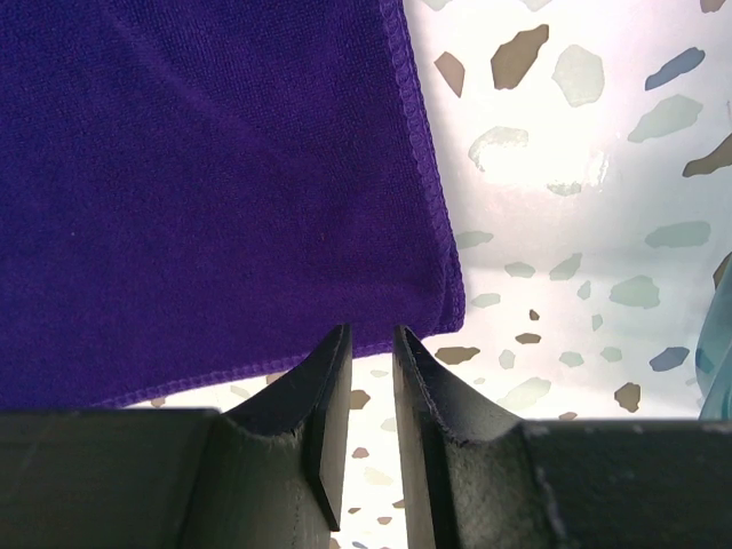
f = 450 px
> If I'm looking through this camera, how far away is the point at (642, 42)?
Looks like 0.129 meters.
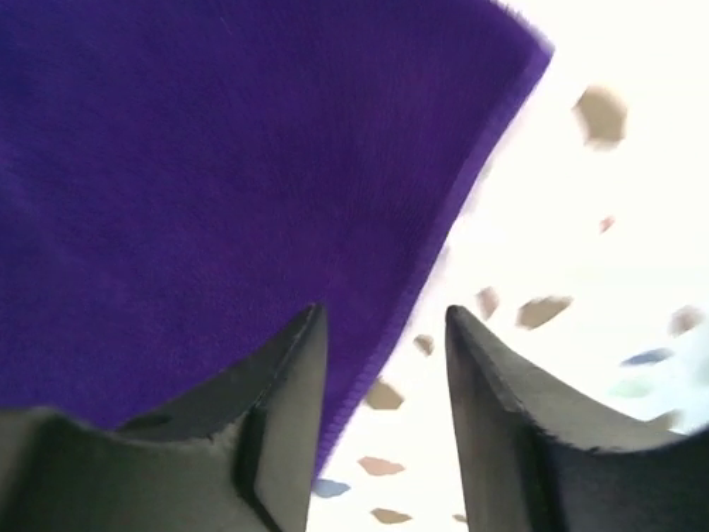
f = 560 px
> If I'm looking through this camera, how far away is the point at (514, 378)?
Looks like 0.093 meters.
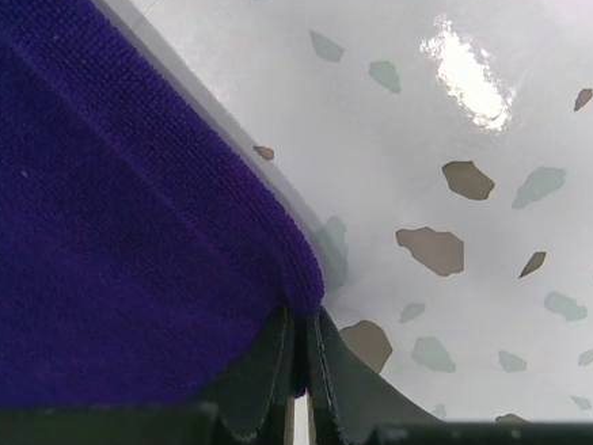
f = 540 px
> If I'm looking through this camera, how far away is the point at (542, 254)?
Looks like 0.138 meters.
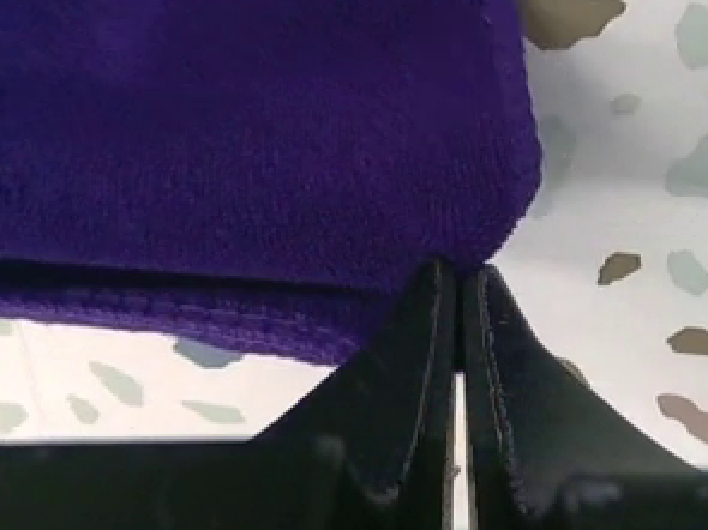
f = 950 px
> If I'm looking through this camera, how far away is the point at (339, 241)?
Looks like 0.166 meters.
